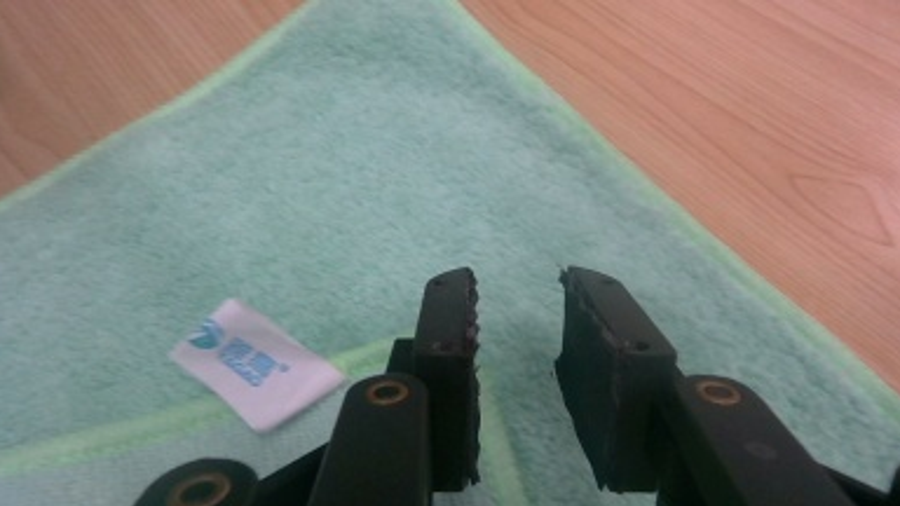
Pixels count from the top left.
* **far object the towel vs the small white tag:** The towel.
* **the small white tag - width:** 22 mm.
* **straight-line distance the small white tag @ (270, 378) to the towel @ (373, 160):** 71 mm.
